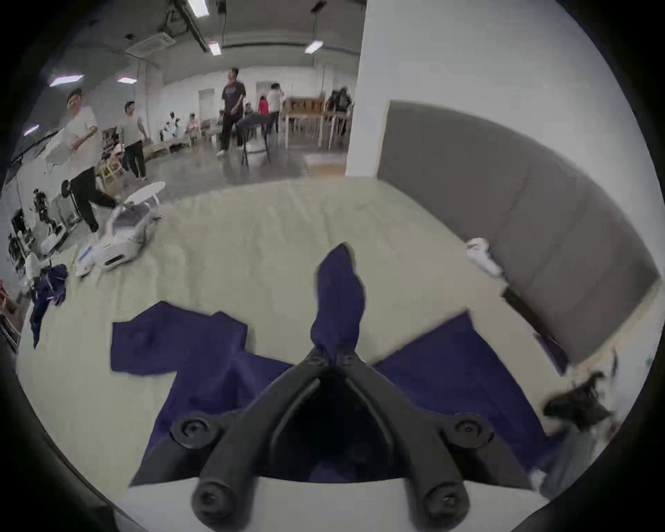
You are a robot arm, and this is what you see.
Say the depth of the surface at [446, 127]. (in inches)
About 17.7 in.
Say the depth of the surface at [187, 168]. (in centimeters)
About 261.6 cm.
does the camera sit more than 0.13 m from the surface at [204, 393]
Yes.
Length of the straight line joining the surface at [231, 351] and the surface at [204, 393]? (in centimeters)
About 7.4 cm.
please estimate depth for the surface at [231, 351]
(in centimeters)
About 23.8 cm.
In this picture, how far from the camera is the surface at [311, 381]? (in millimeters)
About 77 mm.
